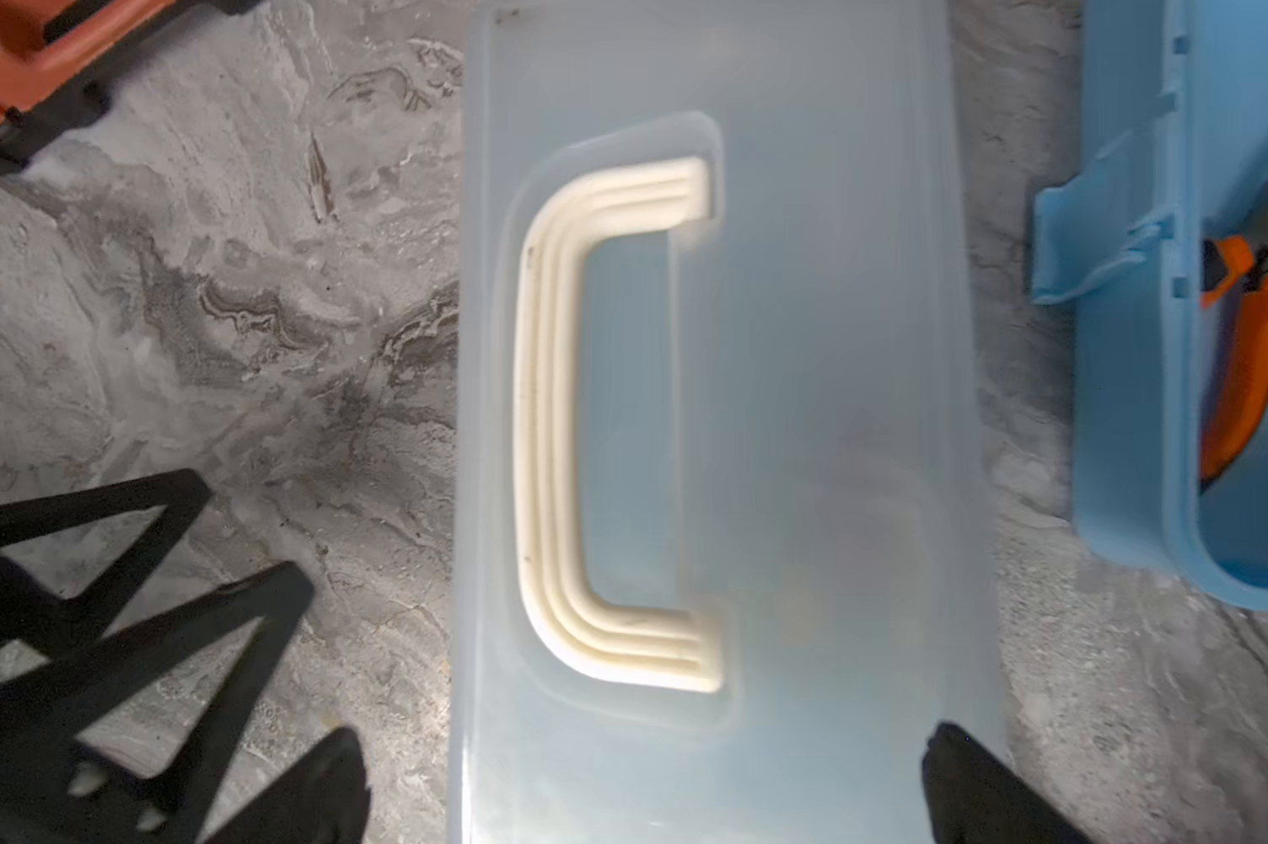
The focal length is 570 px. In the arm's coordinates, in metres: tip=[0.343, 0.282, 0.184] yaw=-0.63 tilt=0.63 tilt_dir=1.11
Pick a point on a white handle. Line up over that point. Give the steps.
White handle: at (620, 645)
Where the gripper would land: (686, 666)
Gap right in the picture ≈ -0.019 m
Gap up in the picture ≈ 0.006 m
Picture right, in the arm's axes = (cos(yaw), sin(yaw)) = (cos(-0.63), sin(-0.63)) = (0.808, -0.589)
Picture up, in the arm's axes = (-sin(yaw), cos(yaw)) = (0.589, 0.808)
Move = gap right × picture right + gap up × picture up = -0.019 × (0.808, -0.589) + 0.006 × (0.589, 0.808) = (-0.012, 0.016) m
Target = tip + move = (0.343, 0.282) + (-0.012, 0.016) = (0.331, 0.298) m
Length of the move = √((-0.012)² + 0.016²) = 0.02000 m
Already lined up (within 0.02 m)? 0.02000 ≥ 0.02, so no
